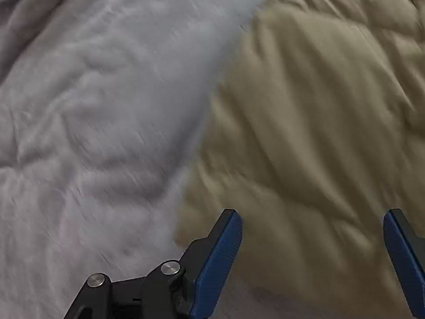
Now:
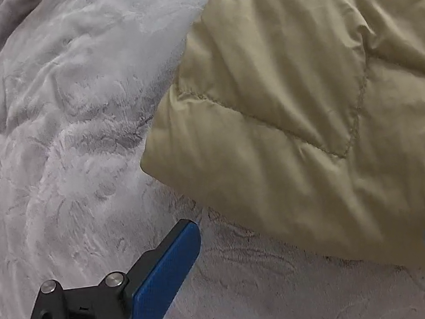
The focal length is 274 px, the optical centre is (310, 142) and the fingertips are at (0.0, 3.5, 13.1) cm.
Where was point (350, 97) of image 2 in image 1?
[388, 178]
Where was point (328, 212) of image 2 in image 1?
[365, 287]
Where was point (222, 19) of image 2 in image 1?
[249, 83]
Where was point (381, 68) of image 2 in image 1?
[419, 147]
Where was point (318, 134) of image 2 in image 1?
[356, 215]
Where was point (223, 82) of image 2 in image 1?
[257, 160]
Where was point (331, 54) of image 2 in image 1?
[368, 130]
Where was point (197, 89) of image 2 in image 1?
[228, 165]
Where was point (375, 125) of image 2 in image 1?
[412, 206]
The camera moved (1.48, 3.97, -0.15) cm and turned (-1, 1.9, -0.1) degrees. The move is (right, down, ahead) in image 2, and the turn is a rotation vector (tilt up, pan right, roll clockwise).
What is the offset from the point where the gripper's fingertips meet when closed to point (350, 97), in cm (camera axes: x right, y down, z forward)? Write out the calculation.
In image 1: (388, 178)
Lens distortion: small
With the camera's turn undone = (388, 178) rotated by (1, -1.9, 0.1) degrees = (378, 173)
Parallax in y = 173 − 97 = 76 px
Pixels from centre = 173 − 142 = 31 px
Depth = (focal length × move down − pixels from centre × move ahead) ÷ parallax = (274 × 3.97 − 31 × (-0.15)) ÷ 76 = (1087.78 − (-4.65)) ÷ 76 = 1092.43 ÷ 76 = 14.4 cm
Right of the camera = (x − centre x) × depth ÷ focal length = (350 − 310) × 14.4 ÷ 274 = 2.1 cm
Down from the camera = (y − centre y) × depth ÷ focal length = (97 − 142) × 14.4 ÷ 274 = -2.4 cm
From the fingertips = (right, down, depth) − fingertips = (2.1, -2.4, 14.4) − (0.0, 3.5, 13.1) = (2.1, -5.9, 1.3) cm
Would the fingertips close on that exact spot? no
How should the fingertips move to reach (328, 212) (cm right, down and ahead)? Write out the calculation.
In image 1: (365, 287)
Lens distortion: too large to triangulate
Depth by eye ≈ 14.3 cm
Right of the camera = (x − centre x) × depth ÷ focal length = (328 − 310) × 14.3 ÷ 274 = 0.9 cm
Down from the camera = (y − centre y) × depth ÷ focal length = (212 − 142) × 14.3 ÷ 274 = 3.7 cm
From the fingertips = (right, down, depth) − fingertips = (0.9, 3.7, 14.3) − (0.0, 3.5, 13.1) = (0.9, 0.2, 1.2) cm
Would the fingertips close on that exact spot? maybe
